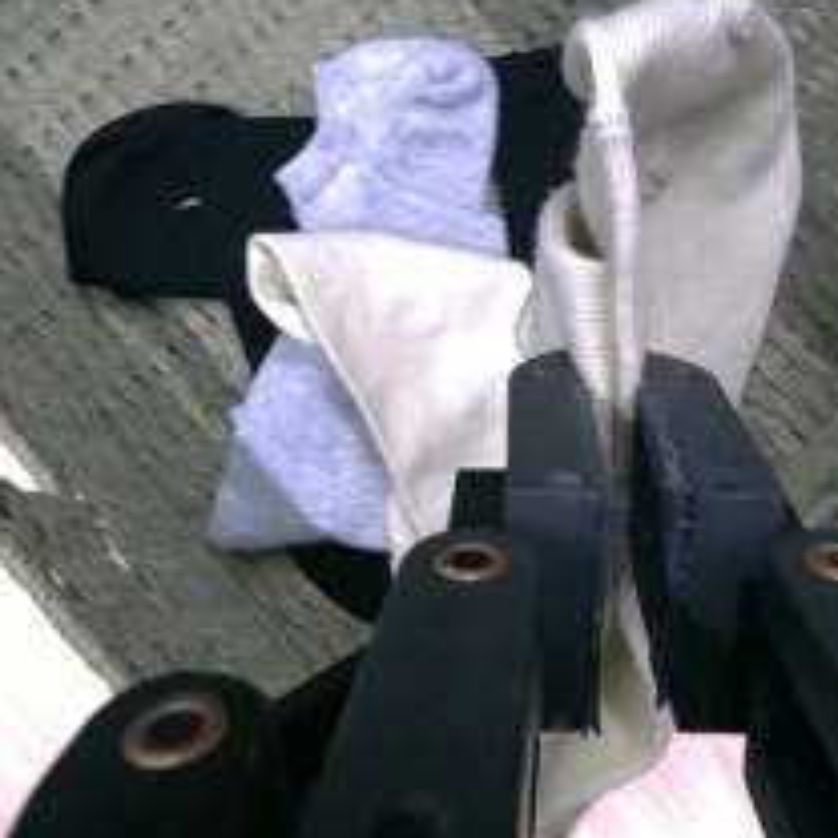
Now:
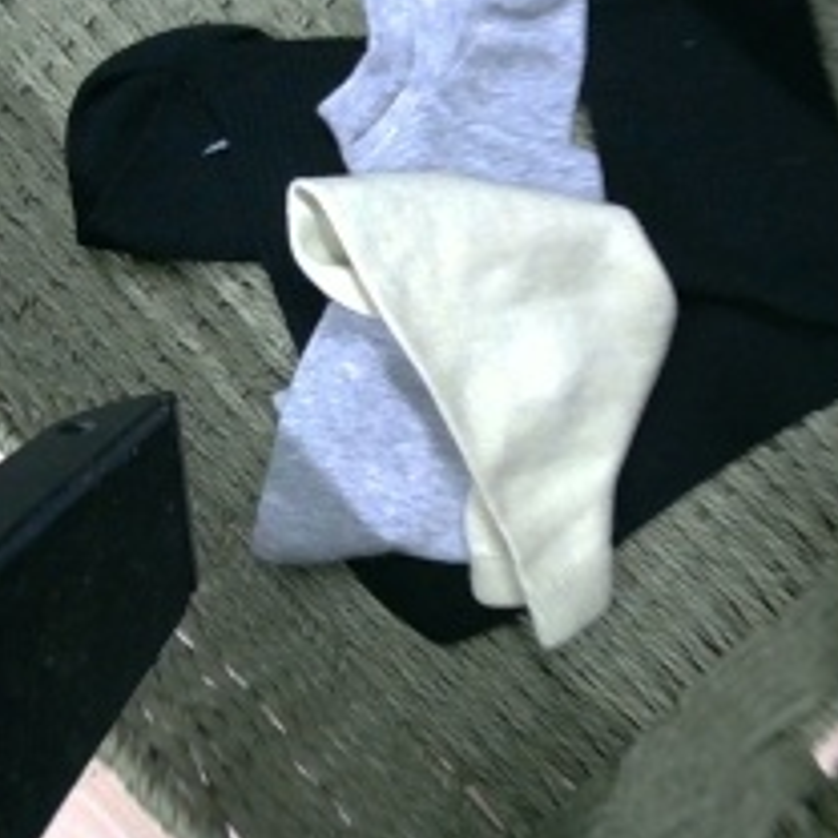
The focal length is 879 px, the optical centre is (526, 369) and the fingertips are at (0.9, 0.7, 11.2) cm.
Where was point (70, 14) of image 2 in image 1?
[68, 88]
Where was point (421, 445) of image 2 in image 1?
[352, 451]
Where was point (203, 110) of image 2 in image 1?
[179, 173]
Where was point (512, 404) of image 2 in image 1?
[426, 418]
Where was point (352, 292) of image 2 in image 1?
[299, 325]
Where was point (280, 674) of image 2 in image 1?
[229, 636]
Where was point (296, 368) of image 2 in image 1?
[250, 388]
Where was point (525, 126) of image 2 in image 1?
[445, 194]
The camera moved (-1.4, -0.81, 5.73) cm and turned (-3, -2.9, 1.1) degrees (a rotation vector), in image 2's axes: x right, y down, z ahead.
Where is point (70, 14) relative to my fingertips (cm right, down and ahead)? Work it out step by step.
Match in image 1: (68, 88)
Lens distortion: small
Without the rotation = (68, 88) rotated by (3, 2.9, -1.1) degrees = (110, 53)
Shift in x = 110 - 70 = 40 px
Pixels from centre = 110 - 526 = -416 px
Depth = (focal length * move right - pixels from centre * move ahead) / shift = (879 * (-1.4) - (-416) * 5.73) / 40 = (-1230.6 - (-2383.68)) / 40 = 1153.08 / 40 = 28.8 cm
Right of the camera: about -15.1 cm
Down from the camera: about -11.8 cm
From the fingertips = (right, down, depth) - fingertips = (-15.1, -11.8, 28.8) - (0.9, 0.7, 11.2) = (-16.0, -12.5, 17.6) cm
Would the fingertips close on that exact spot? no
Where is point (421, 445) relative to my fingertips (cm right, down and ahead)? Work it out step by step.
Match in image 1: (352, 451)
Lens distortion: small
Without the rotation = (352, 451) rotated by (3, 2.9, -1.1) degrees = (399, 407)
Shift in y = 407 - 445 = -38 px
Pixels from centre = 407 - 369 = 38 px
Depth = (focal length * move down - pixels from centre * move ahead) / shift = (879 * (-0.81) - 38 * 5.73) / (-38) = (-711.99 - 217.74) / (-38) = -929.73 / (-38) = 24.5 cm
Right of the camera = (x - centre x) * depth / focal length = (421 - 526) * 24.5 / 879 = -2.9 cm
Down from the camera = (y - centre y) * depth / focal length = (445 - 369) * 24.5 / 879 = 2.1 cm
From the fingertips = (right, down, depth) - fingertips = (-2.9, 2.1, 24.5) - (0.9, 0.7, 11.2) = (-3.8, 1.4, 13.3) cm
Would the fingertips close on that exact spot? no
